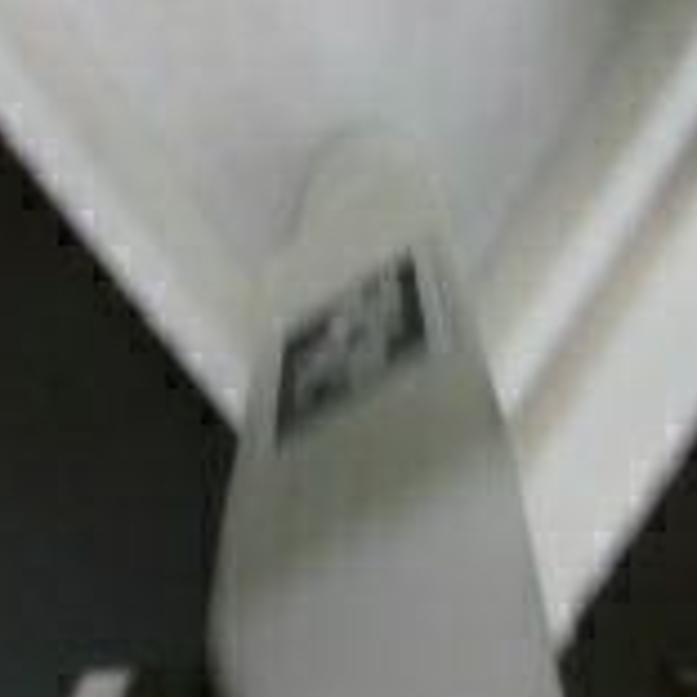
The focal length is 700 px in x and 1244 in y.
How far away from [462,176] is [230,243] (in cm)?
5.0

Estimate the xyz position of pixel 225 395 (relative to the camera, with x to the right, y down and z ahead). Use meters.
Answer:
(-0.022, 0.005, 0.130)

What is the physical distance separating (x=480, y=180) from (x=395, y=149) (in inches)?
0.76

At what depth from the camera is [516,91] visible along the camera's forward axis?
145 millimetres

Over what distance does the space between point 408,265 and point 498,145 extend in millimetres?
54

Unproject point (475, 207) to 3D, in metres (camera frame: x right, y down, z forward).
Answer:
(0.028, -0.017, 0.151)

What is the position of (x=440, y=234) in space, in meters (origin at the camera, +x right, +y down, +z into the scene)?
(0.014, -0.010, 0.106)

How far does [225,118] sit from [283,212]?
0.02 metres

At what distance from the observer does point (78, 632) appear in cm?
17.5

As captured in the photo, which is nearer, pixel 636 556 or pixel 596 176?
pixel 596 176

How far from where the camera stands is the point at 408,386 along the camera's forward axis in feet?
0.27

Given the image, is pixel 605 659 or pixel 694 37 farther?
pixel 605 659

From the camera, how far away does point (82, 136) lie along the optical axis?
12.3cm

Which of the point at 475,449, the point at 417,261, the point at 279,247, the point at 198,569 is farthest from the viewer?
the point at 198,569

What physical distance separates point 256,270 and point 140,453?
0.04 metres

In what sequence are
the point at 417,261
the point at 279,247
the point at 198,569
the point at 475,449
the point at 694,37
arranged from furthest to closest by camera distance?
the point at 198,569 > the point at 279,247 > the point at 694,37 > the point at 417,261 > the point at 475,449

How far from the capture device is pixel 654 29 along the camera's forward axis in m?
0.14

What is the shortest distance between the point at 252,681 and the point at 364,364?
2.8cm

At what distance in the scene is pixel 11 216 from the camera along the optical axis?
151 mm

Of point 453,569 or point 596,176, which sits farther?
point 596,176

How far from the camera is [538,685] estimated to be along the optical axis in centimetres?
7.2

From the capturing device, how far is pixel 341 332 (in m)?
0.10

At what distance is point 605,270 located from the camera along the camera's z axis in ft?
0.42
